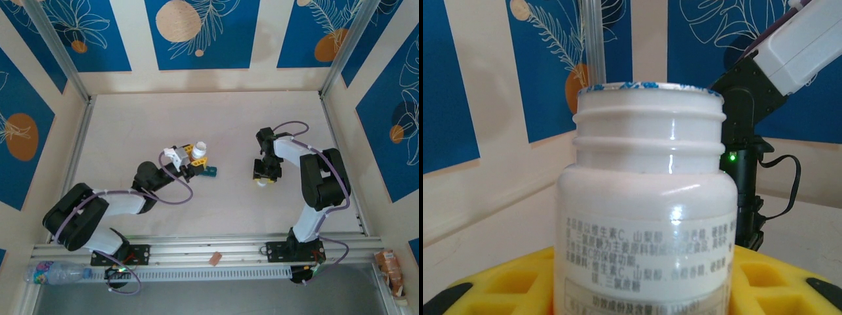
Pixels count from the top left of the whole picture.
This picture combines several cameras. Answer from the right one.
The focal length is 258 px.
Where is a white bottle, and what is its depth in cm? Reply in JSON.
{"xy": [645, 198], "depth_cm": 4.7}
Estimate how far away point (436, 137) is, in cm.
47.2
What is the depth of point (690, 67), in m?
0.68
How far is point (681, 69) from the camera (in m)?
0.69
